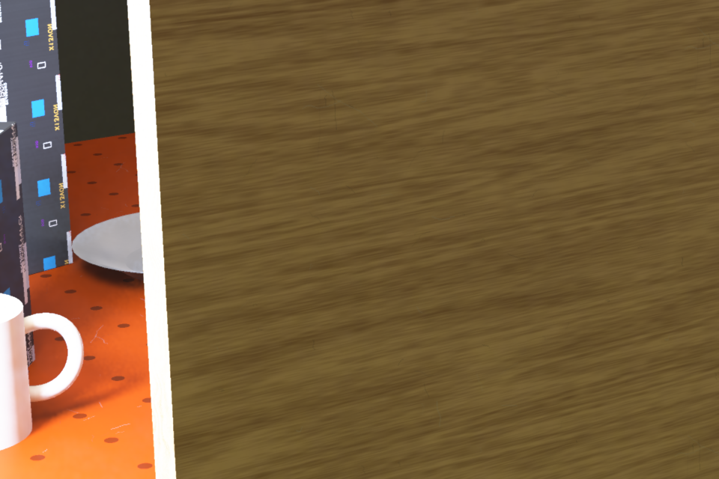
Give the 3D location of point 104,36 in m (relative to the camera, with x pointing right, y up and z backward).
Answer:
(-0.573, 0.457, -4.392)

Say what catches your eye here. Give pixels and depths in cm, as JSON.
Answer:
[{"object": "mug", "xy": [16, 367], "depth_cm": 119.5}]

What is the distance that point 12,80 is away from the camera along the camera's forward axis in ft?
4.88

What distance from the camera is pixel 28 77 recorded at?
1.50 m

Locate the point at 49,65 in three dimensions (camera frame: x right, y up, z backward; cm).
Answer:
(-23.9, 13.5, -151.0)

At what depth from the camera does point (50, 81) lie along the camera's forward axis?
1513 mm

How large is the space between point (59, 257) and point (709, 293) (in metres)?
0.73

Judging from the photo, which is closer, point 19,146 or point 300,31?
point 300,31

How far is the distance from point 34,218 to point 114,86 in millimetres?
2946

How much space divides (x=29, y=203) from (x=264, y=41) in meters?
0.77

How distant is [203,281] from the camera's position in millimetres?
792

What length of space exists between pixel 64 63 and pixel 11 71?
2.89m

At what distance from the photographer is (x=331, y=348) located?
32.77 inches

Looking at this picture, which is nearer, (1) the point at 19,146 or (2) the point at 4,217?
(2) the point at 4,217

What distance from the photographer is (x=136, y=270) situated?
1.53 metres

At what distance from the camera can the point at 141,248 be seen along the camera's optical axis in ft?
5.20

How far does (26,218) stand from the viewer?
1.52m

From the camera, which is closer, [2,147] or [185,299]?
[185,299]
